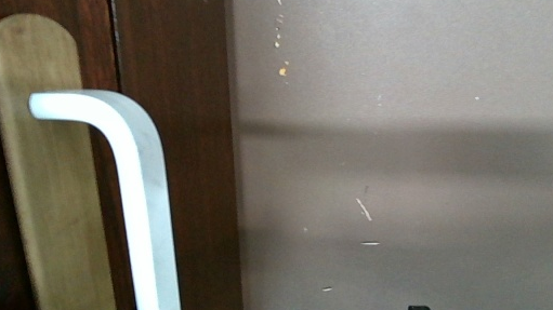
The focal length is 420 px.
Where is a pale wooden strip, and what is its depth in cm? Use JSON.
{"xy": [30, 52], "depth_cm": 11.7}
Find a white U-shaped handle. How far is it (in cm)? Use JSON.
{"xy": [129, 130], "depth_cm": 11.1}
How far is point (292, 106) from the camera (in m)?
0.260
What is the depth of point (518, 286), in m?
0.259
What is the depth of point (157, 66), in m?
0.178
